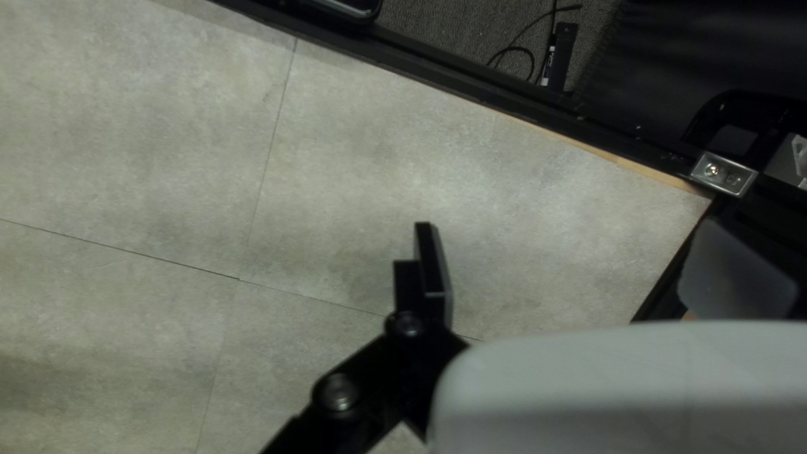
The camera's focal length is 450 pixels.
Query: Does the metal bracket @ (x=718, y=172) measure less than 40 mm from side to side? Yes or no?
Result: Yes.
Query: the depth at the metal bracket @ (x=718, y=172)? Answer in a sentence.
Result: Judging by eye, the metal bracket @ (x=718, y=172) is 304 mm from the camera.
